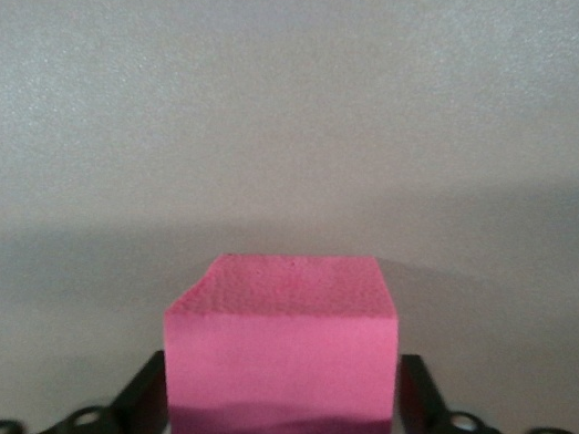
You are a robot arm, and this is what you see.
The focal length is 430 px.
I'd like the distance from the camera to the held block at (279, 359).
About 11.0 cm.
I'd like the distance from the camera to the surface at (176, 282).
About 16.9 cm.
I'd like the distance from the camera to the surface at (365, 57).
About 14.8 cm.
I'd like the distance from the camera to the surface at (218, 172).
About 16.0 cm.
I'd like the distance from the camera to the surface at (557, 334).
About 15.6 cm.
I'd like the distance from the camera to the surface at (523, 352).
About 15.8 cm.
